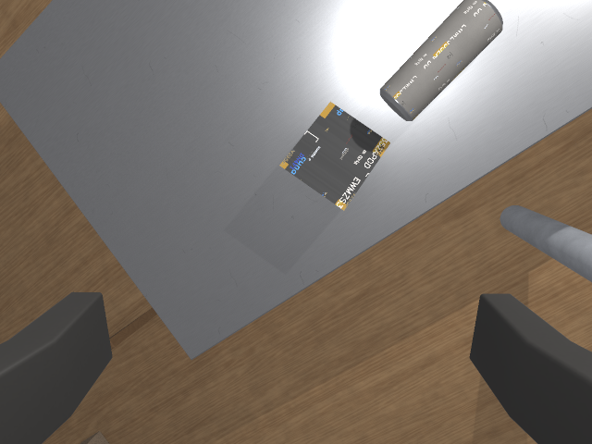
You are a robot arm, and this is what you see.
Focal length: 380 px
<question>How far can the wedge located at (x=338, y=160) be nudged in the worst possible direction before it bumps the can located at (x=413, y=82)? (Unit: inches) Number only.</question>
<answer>1.3</answer>
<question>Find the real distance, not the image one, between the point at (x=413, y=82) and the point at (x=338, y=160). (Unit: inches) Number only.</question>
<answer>4.6</answer>
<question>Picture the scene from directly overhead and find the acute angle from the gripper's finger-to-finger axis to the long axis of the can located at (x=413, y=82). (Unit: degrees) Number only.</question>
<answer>47</answer>
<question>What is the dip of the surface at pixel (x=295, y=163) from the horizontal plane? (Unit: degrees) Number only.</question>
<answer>34</answer>
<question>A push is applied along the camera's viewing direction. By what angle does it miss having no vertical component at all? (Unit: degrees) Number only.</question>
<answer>74</answer>
